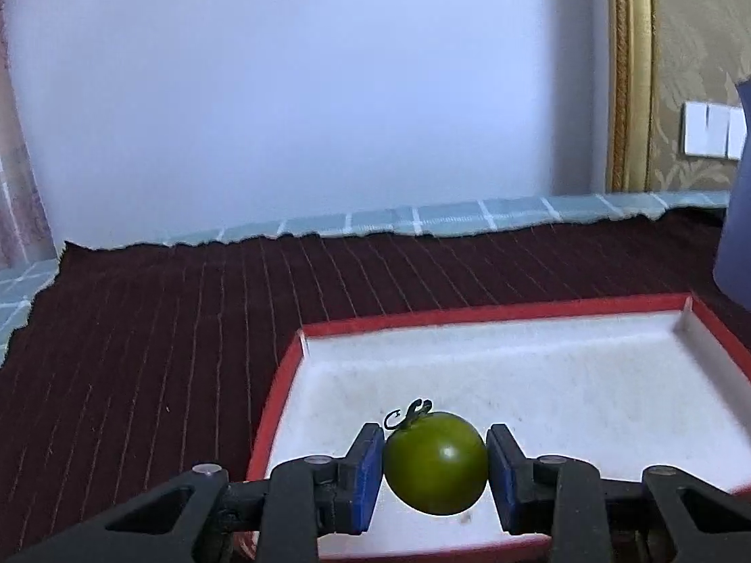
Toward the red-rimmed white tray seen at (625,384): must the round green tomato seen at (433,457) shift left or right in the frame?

right

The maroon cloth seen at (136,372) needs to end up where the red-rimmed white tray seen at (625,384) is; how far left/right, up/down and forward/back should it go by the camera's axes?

right by 0.390 m, then down by 0.000 m, then back by 0.039 m

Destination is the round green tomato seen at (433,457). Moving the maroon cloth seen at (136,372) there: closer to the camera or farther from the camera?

closer

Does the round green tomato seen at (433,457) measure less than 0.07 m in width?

yes

